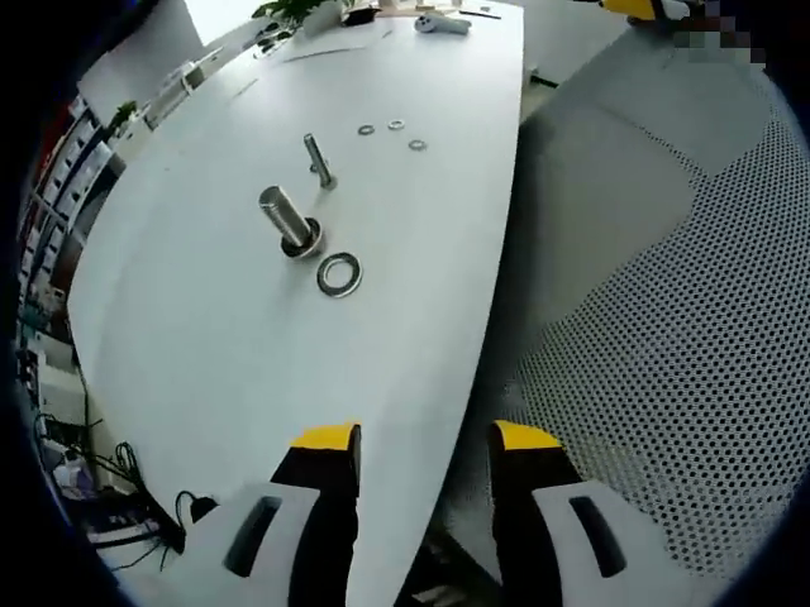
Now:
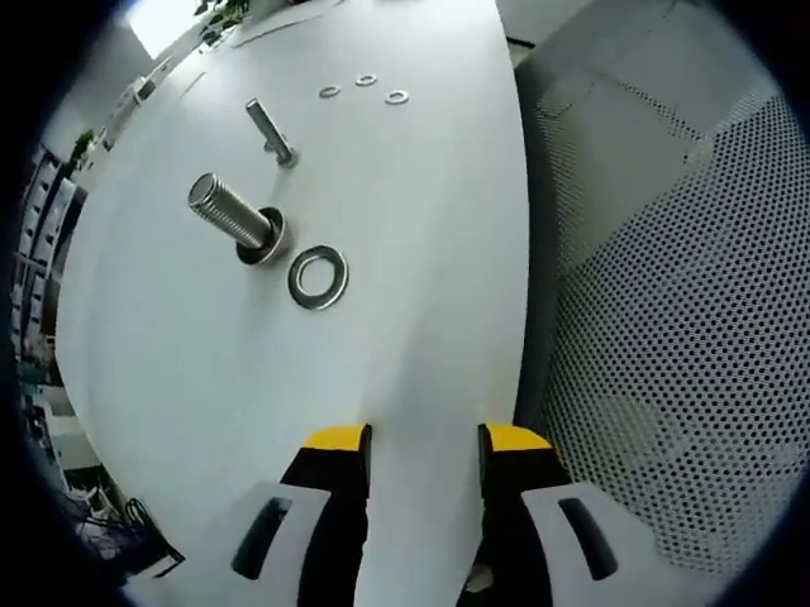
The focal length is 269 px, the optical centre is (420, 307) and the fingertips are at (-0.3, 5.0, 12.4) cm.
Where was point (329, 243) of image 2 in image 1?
[352, 252]
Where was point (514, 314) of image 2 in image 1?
[481, 323]
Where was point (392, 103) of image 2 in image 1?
[416, 148]
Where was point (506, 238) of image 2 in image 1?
[484, 265]
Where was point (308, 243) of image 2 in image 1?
[336, 249]
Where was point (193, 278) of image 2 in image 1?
[234, 260]
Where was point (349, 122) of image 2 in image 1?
[381, 158]
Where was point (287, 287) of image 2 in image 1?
[316, 278]
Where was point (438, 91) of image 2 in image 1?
[454, 143]
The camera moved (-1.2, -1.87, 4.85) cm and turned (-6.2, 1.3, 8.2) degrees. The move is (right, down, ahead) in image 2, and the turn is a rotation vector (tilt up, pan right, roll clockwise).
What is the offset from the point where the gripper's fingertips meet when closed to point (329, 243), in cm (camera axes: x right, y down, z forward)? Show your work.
Same point in image 1: (352, 252)
Lens distortion: too large to triangulate
Depth ≈ 14.3 cm
Right of the camera ≈ -5.1 cm
Down from the camera ≈ -3.6 cm
Offset = (right, down, depth) - fingertips = (-5.1, -3.6, 14.3) - (-0.3, 5.0, 12.4) = (-4.8, -8.6, 1.9) cm
Between the fingers? no
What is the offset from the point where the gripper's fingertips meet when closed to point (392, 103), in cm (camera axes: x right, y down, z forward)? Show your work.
Same point in image 1: (416, 148)
Lens distortion: too large to triangulate
Depth ≈ 16.2 cm
Right of the camera ≈ -2.1 cm
Down from the camera ≈ -15.7 cm
Offset = (right, down, depth) - fingertips = (-2.1, -15.7, 16.2) - (-0.3, 5.0, 12.4) = (-1.8, -20.7, 3.8) cm
Between the fingers? no
